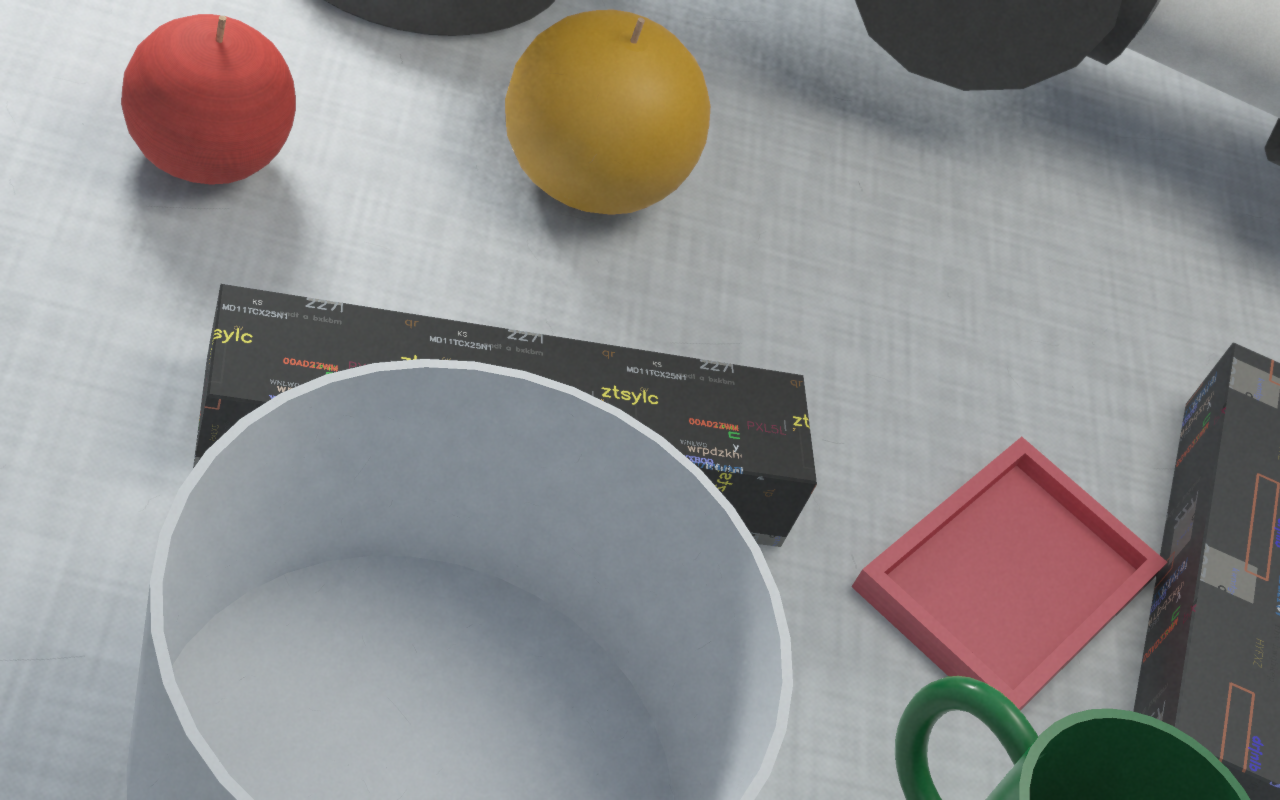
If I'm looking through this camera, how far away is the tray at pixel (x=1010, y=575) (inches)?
27.8
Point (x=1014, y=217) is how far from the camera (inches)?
33.0
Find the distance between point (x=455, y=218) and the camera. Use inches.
29.3
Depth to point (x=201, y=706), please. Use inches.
23.0
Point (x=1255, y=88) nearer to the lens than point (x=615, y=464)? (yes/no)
No
